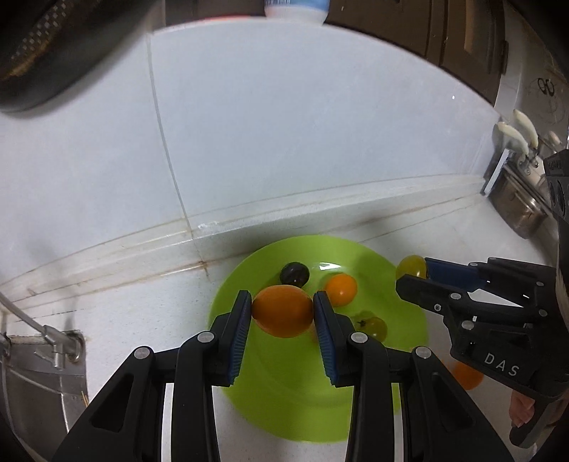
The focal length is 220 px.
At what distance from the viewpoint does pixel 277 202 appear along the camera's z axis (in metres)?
0.24

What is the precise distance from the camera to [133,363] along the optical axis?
0.06 m

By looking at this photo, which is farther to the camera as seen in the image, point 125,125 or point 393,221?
point 393,221

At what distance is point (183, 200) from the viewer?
0.20 m

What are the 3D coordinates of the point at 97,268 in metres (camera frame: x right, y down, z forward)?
(-0.218, 0.032, 0.189)

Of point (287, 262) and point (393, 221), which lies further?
point (393, 221)

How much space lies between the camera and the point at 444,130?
0.773 ft

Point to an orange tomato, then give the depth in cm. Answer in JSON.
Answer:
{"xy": [282, 311], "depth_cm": 10.6}

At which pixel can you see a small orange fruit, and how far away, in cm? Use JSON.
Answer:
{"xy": [341, 290], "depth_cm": 19.8}

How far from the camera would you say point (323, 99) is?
0.17 metres

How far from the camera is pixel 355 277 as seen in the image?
0.23 m

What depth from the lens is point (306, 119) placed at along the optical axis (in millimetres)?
178

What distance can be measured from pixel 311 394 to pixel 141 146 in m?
0.25

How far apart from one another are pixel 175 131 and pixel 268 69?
3.50 inches

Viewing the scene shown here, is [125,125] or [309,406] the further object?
[309,406]

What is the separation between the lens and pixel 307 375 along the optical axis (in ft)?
0.55

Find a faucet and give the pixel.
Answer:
[57, 339]

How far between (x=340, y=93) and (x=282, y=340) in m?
0.24

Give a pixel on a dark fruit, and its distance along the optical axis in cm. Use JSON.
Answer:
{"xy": [294, 273], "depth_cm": 21.1}

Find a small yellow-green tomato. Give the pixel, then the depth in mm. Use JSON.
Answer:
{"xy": [373, 327], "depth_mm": 175}

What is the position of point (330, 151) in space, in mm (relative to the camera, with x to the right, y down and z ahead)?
(51, -94, 214)

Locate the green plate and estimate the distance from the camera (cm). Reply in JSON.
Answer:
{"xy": [284, 397], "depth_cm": 14.8}

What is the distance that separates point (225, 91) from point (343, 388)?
0.873 feet
